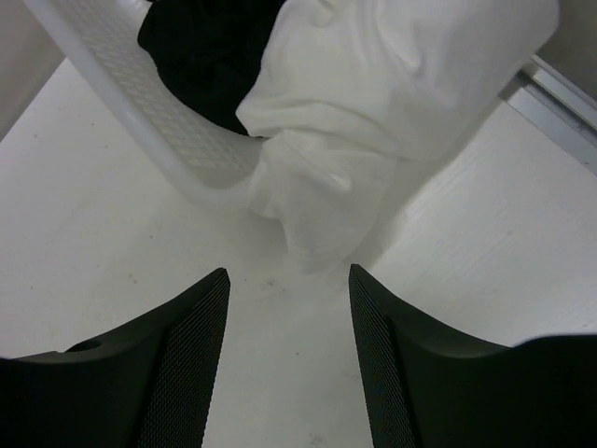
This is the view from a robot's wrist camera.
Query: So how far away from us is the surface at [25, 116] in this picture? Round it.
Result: roughly 41 cm
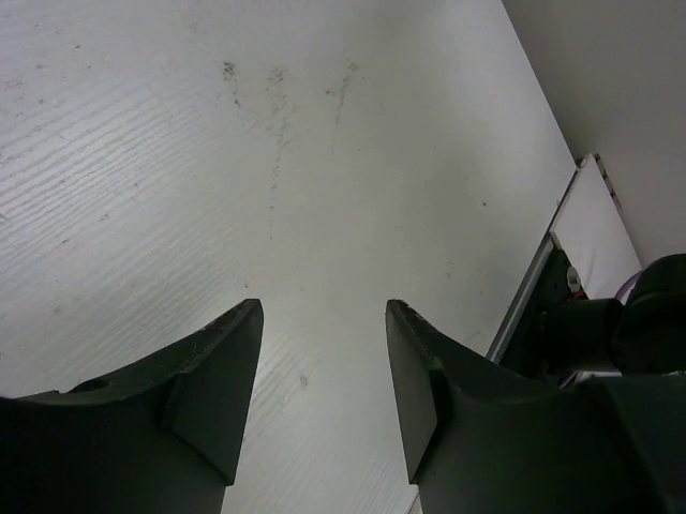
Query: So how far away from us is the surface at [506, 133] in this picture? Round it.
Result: roughly 42 cm
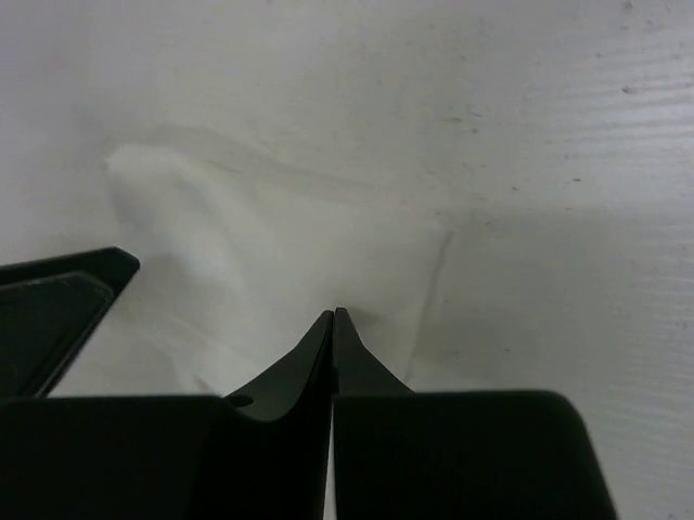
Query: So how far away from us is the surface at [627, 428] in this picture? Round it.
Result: roughly 13 cm
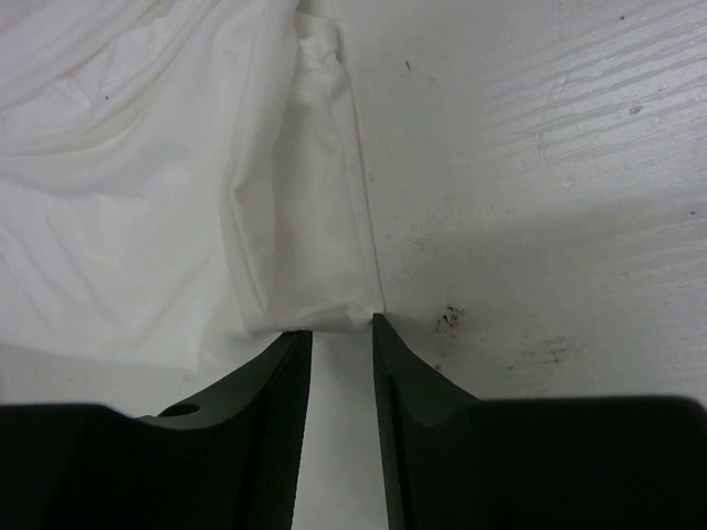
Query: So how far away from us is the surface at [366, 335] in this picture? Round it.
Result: roughly 15 cm
